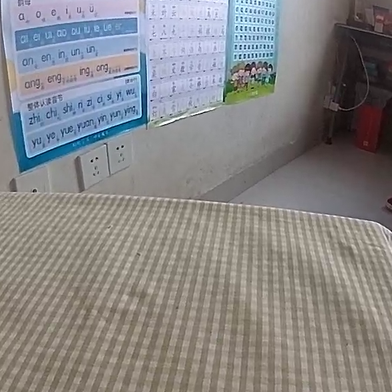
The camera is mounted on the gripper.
How far would I have to move to get from the surface at x=31, y=348 to the surface at x=248, y=360 in a straight line (metres)?
approximately 0.170 m
What's the 3D distance the surface at x=156, y=339 to the surface at x=248, y=32 (metres)?
approximately 1.299 m
What is the range offset of the surface at x=274, y=196 behind the surface at x=248, y=360 (metres)?
approximately 1.342 m
Along the viewing direction, how far away is the surface at x=205, y=49 (metres)?
approximately 1.201 m
please estimate depth for the surface at x=248, y=32
[metres]
approximately 1.376 m
Length of the straight line joining the surface at x=151, y=136 and the surface at x=274, y=196 (metres)?
approximately 0.695 m
At what distance from the camera does the surface at x=156, y=339 appear (metres)?
approximately 0.304 m
